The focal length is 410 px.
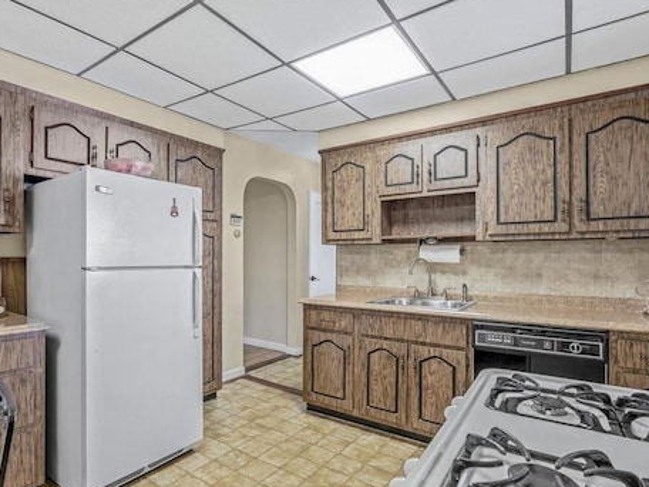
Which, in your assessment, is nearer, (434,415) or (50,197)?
(50,197)

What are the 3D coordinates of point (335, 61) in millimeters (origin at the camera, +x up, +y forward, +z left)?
(1071, 2482, -49)

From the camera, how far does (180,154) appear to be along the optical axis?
10.6 ft

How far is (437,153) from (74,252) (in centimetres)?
257

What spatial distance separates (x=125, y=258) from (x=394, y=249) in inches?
89.4

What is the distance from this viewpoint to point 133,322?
2106 mm

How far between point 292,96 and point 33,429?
8.50 ft

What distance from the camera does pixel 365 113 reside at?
3.34 meters

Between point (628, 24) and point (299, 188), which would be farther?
point (299, 188)

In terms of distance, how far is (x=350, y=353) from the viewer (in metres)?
3.03

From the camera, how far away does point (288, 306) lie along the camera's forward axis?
509 centimetres

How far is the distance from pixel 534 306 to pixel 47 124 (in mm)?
3401

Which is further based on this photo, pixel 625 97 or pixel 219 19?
pixel 625 97

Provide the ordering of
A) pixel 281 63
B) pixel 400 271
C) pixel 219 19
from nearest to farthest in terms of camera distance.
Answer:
pixel 219 19
pixel 281 63
pixel 400 271

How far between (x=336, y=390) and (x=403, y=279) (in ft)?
3.64

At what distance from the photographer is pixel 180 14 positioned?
6.37ft

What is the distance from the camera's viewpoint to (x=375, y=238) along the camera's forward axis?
11.2ft

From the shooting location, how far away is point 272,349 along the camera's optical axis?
5252 millimetres

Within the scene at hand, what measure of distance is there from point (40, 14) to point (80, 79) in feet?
2.40

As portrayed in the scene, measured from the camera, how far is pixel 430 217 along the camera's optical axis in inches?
138

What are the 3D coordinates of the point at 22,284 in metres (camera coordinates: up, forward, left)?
(-0.25, 2.32, 1.89)

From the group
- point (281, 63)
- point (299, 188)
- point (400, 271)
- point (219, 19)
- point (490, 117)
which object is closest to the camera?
point (219, 19)

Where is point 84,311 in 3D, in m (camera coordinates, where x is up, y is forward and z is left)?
(-0.34, 1.89, 1.20)
